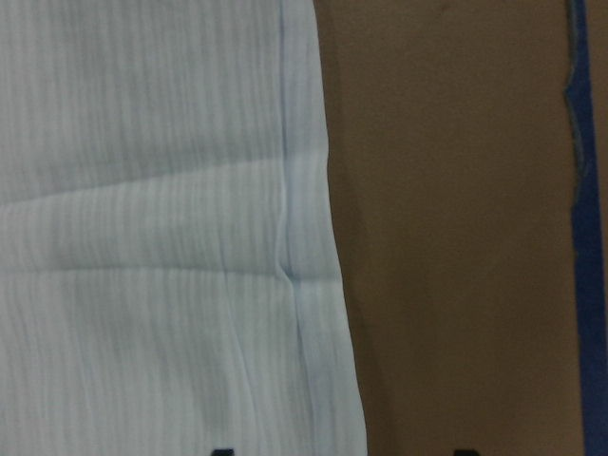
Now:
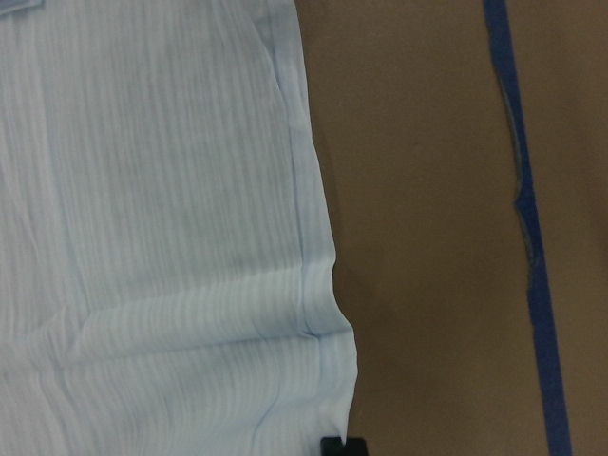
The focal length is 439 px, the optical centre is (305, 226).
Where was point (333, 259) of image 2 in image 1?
[326, 152]
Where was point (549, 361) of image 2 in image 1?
[592, 299]
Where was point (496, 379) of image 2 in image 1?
[523, 319]
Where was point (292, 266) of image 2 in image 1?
[270, 157]
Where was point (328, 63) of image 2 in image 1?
out of view
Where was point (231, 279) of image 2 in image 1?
[189, 170]
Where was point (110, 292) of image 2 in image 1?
[27, 178]
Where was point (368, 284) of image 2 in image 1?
[368, 187]
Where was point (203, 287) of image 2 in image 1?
[151, 178]
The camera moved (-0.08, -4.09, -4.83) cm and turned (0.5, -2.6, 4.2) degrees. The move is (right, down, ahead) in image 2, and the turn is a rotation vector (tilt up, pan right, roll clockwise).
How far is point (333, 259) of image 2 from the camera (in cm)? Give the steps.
In image 1: (326, 152)
Lens distortion: small
Corrected for the turn = (326, 152) rotated by (-0.5, 2.6, -4.2) degrees = (341, 154)
Parallax in y = 154 - 259 = -105 px
Pixels from centre = 154 - 226 = -72 px
Depth = (focal length · move down - pixels from centre · move ahead) / parallax = (439 · (-4.09) - (-72) · (-4.83)) / (-105) = (-1795.51 - 347.76) / (-105) = -2143.27 / (-105) = 20.4 cm
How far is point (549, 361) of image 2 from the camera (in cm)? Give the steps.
In image 1: (592, 299)
Lens distortion: small
Corrected for the turn = (592, 299) rotated by (-0.5, 2.6, -4.2) degrees = (627, 283)
Parallax in x = 627 - 549 = 78 px
Pixels from centre = 627 - 305 = 322 px
Depth = (focal length · move right - pixels from centre · move ahead) / parallax = (439 · (-0.08) - 322 · (-4.83)) / 78 = (-35.12 - (-1555.26)) / 78 = 1520.14 / 78 = 19.5 cm
